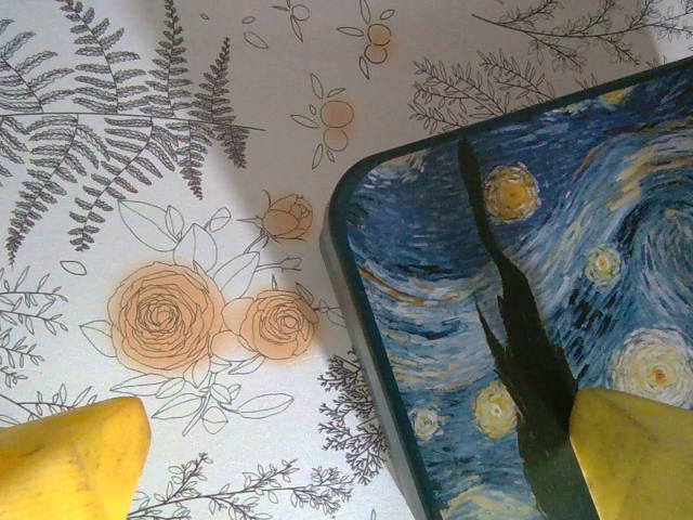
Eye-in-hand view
Report the depth value at the surface at column 610, row 219.
=> About 9.5 cm from the camera.
Depth-wise, the surface at column 142, row 174 or the surface at column 511, row 192: which comes first?
=> The surface at column 511, row 192 is nearer the lens.
The surface at column 155, row 418 farther than the surface at column 580, row 395 by?
=> Estimated 6.1 cm.
How far away from the viewer does the surface at column 17, row 98 sit?
=> Estimated at 14.8 cm.
What's the distance between the surface at column 610, row 219 and the surface at column 511, row 192?
=> Looks like 2.4 cm.
If you stretched a string from the surface at column 155, row 418 straight to the surface at column 580, row 395, how long would it be?
=> Somewhere around 13.8 cm.
How far away does the surface at column 233, row 472 sit from the point where this was shot?
=> The surface at column 233, row 472 sits about 15.4 cm away.
Give me the direct distance from the surface at column 142, row 174 to the surface at column 233, row 472.
=> Best guess: 11.4 cm.
